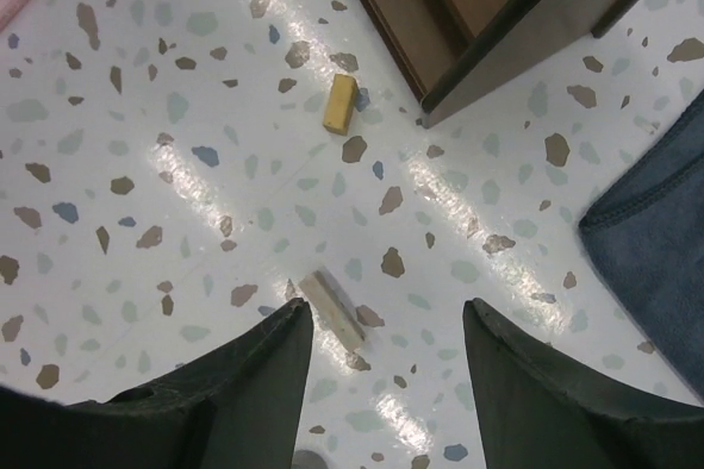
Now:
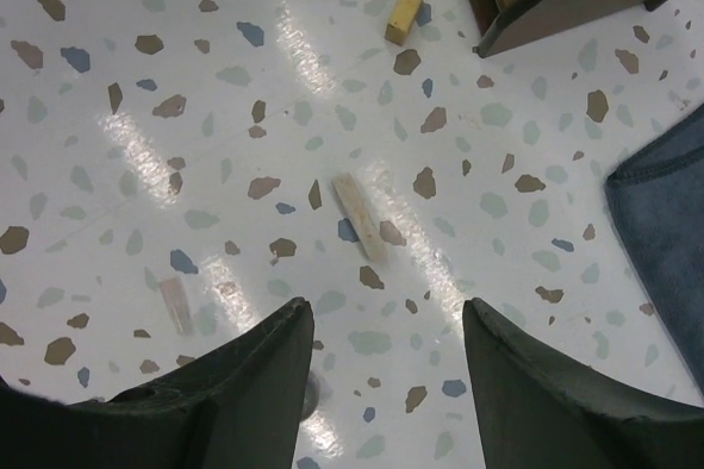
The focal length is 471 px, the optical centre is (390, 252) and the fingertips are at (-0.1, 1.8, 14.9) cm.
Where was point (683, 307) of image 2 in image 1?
[681, 345]
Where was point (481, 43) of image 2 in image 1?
[424, 114]
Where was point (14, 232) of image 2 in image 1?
[48, 370]
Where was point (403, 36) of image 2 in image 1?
[342, 128]
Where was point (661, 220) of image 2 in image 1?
[643, 259]
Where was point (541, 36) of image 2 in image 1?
[485, 92]
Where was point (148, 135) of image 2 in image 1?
[137, 266]
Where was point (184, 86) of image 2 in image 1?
[158, 216]
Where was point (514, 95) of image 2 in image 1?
[466, 158]
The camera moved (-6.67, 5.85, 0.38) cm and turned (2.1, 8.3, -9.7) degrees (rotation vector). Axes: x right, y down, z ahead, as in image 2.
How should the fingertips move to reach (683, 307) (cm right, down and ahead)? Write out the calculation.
In image 1: (681, 345)
Lens distortion: small
With the camera's turn undone = (681, 345) rotated by (-2.1, -8.3, 9.7) degrees = (577, 395)
Disparity in x = 577 − 683 = -106 px
Pixels from centre = 577 − 390 = 187 px
Depth = (focal length × move right − pixels from centre × move ahead) ÷ disparity = (471 × (-6.67) − 187 × 0.38) ÷ (-106) = (-3141.57 − 71.06) ÷ (-106) = -3212.63 ÷ (-106) = 30.3 cm
Right of the camera ≈ 19.1 cm
Down from the camera ≈ 3.6 cm
From the fingertips = (right, down, depth) − fingertips = (19.1, 3.6, 30.3) − (-0.1, 1.8, 14.9) = (19.2, 1.8, 15.4) cm
Between the fingers? no
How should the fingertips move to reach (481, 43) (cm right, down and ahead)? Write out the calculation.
In image 1: (424, 114)
Lens distortion: small
With the camera's turn undone = (424, 114) rotated by (-2.1, -8.3, 9.7) degrees = (377, 135)
Disparity in x = 377 − 481 = -104 px
Pixels from centre = 377 − 390 = -13 px
Depth = (focal length × move right − pixels from centre × move ahead) ÷ disparity = (471 × (-6.67) − (-13) × 0.38) ÷ (-104) = (-3141.57 − (-4.94)) ÷ (-104) = -3136.63 ÷ (-104) = 30.2 cm
Right of the camera = (x − centre x) × depth ÷ focal length = (481 − 390) × 30.2 ÷ 471 = 5.8 cm
Down from the camera = (y − centre y) × depth ÷ focal length = (43 − 252) × 30.2 ÷ 471 = -13.4 cm
From the fingertips = (right, down, depth) − fingertips = (5.8, -13.4, 30.2) − (-0.1, 1.8, 14.9) = (5.9, -15.2, 15.3) cm
Between the fingers? no
